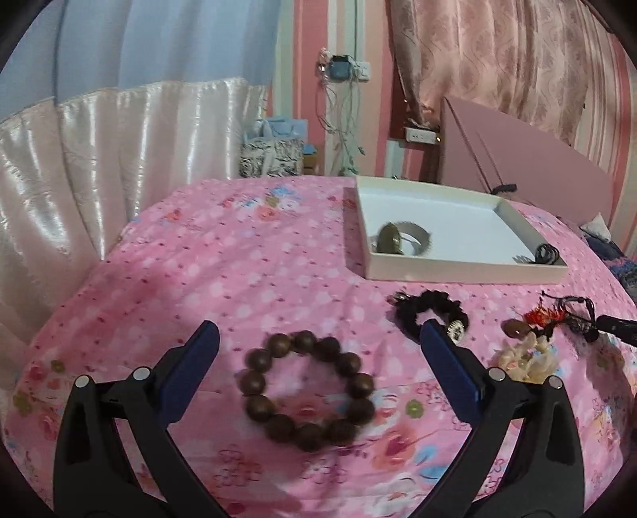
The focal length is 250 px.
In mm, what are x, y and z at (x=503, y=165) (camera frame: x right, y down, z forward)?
(912, -443, 895)

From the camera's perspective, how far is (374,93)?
34.94 inches

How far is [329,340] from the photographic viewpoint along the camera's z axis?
0.17 m

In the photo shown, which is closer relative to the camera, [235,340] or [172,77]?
[235,340]

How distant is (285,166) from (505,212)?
0.60 m

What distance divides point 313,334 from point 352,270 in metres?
0.10

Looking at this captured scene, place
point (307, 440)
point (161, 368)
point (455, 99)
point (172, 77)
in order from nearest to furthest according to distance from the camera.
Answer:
point (161, 368) < point (307, 440) < point (172, 77) < point (455, 99)

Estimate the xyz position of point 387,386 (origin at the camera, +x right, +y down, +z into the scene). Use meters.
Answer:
(0.051, 0.095, 0.155)

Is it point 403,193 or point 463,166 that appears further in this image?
point 463,166

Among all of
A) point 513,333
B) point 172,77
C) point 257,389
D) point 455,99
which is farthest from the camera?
point 455,99

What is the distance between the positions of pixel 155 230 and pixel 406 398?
0.37m

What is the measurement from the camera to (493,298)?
0.23 meters

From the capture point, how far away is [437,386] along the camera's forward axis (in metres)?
0.15

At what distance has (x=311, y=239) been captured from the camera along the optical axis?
30.8cm

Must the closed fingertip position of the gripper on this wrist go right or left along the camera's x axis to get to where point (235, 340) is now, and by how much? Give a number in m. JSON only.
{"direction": "left", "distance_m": 0.067}

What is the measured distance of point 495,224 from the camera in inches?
14.67

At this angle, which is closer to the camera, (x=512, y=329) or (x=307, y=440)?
(x=307, y=440)

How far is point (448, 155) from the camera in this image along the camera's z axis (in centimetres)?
90.4

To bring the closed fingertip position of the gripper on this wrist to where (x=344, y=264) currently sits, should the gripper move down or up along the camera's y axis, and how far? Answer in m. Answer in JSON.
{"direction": "up", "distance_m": 0.025}

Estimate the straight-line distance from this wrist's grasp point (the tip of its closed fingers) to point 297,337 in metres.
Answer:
0.06

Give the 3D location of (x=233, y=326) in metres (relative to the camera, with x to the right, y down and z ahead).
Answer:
(-0.072, 0.061, 0.195)

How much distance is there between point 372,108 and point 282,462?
3.808ft

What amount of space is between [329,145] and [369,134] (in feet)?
0.62

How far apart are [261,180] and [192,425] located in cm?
44.9

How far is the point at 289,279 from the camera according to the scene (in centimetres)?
24.7

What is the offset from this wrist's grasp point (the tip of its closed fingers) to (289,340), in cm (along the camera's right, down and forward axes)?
(-2.1, 2.9, 4.7)

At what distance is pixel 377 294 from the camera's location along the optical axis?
0.23 meters
